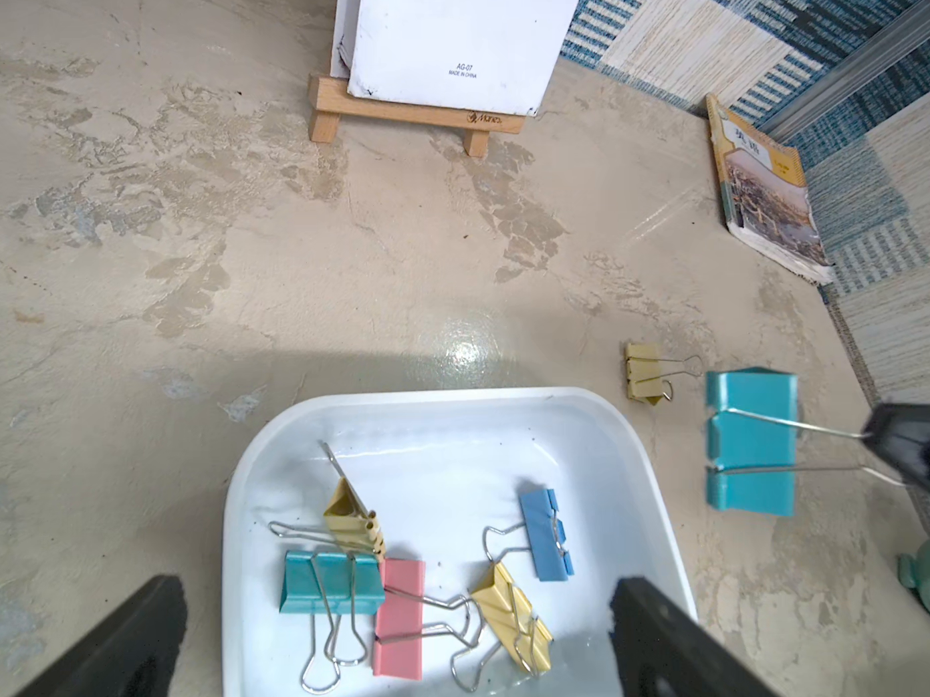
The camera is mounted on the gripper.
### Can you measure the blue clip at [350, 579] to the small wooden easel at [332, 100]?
291 millimetres.

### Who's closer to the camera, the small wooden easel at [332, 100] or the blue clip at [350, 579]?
The blue clip.

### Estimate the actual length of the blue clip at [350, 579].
50 millimetres.

